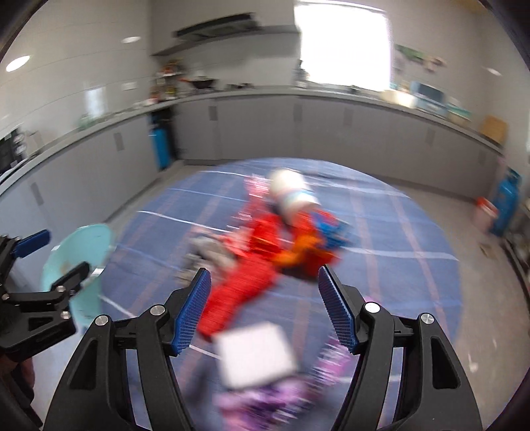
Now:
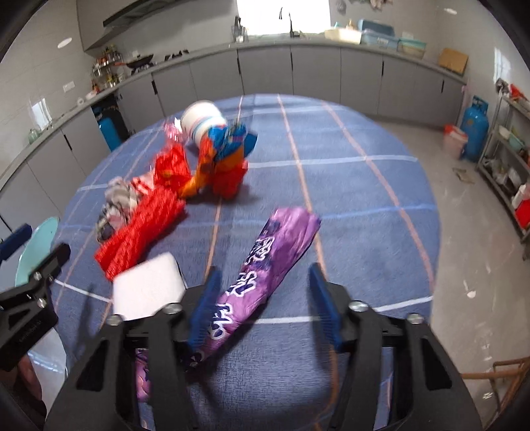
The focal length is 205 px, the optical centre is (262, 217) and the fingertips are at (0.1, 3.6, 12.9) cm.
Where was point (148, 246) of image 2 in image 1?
[240, 306]
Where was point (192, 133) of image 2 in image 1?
[278, 198]
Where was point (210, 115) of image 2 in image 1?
[299, 188]
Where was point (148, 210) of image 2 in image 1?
[248, 277]
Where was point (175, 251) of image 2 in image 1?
[269, 317]
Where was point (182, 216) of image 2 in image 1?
[272, 284]
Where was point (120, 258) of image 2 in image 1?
[218, 317]
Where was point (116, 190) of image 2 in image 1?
[209, 244]
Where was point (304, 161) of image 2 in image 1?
[370, 251]
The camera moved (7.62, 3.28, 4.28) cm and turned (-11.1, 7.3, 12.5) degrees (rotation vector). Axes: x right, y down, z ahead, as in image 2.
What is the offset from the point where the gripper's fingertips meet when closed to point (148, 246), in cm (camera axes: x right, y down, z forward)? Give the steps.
Same point in image 1: (240, 306)
Lens distortion: too large to triangulate
Estimated depth ≈ 18.0 cm
Right of the camera ≈ -11.3 cm
Down from the camera ≈ 2.9 cm
From the fingertips = (right, down, depth) − fingertips = (-11.3, 2.9, 18.0) − (0.1, 3.6, 12.9) = (-11.4, -0.7, 5.1) cm
Would closing now pinch that exact spot? no
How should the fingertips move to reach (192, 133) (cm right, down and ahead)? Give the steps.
Same point in image 1: (278, 198)
Lens distortion: too large to triangulate
Estimated depth ≈ 26.3 cm
Right of the camera ≈ -10.0 cm
Down from the camera ≈ -12.0 cm
From the fingertips = (right, down, depth) − fingertips = (-10.0, -12.0, 26.3) − (0.1, 3.6, 12.9) = (-10.1, -15.6, 13.4) cm
Would closing now pinch that exact spot? no
